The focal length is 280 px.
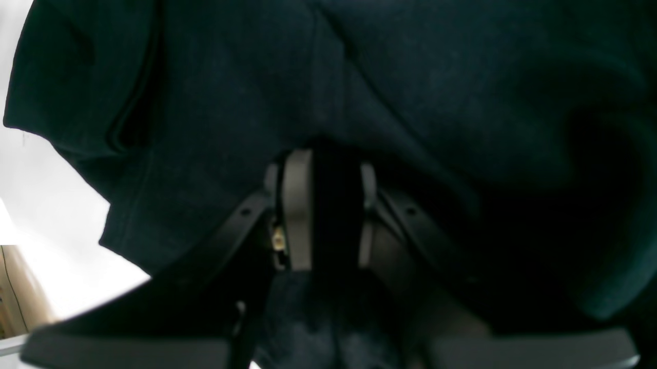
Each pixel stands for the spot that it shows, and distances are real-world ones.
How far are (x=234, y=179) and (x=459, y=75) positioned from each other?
9.8 centimetres

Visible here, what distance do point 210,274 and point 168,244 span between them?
0.099 metres

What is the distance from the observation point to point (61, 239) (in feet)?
0.730

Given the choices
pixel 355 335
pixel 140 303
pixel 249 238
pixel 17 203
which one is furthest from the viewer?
pixel 17 203

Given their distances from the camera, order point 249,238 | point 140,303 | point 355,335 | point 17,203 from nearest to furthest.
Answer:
point 140,303
point 249,238
point 355,335
point 17,203

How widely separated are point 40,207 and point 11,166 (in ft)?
0.177

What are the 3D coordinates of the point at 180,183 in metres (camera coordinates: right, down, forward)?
(-0.073, -0.001, 0.138)

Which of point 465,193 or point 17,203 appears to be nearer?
point 465,193

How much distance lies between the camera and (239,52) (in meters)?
0.117

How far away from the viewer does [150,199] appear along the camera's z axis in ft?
0.468

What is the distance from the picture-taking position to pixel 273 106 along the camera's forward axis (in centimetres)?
11.6

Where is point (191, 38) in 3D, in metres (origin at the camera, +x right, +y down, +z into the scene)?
(-0.061, -0.065, 0.125)

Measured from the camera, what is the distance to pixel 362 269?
0.105m

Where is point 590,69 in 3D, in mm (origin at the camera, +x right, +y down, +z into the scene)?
(70, -31, 74)

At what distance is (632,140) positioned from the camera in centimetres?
7.1

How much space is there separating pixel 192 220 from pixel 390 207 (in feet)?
0.331

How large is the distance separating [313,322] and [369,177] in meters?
0.064

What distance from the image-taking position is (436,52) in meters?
0.090

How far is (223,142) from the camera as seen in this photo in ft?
0.412

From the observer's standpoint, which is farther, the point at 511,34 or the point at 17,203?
the point at 17,203

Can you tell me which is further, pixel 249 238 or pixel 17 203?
pixel 17 203

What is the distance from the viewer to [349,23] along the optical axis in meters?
0.100
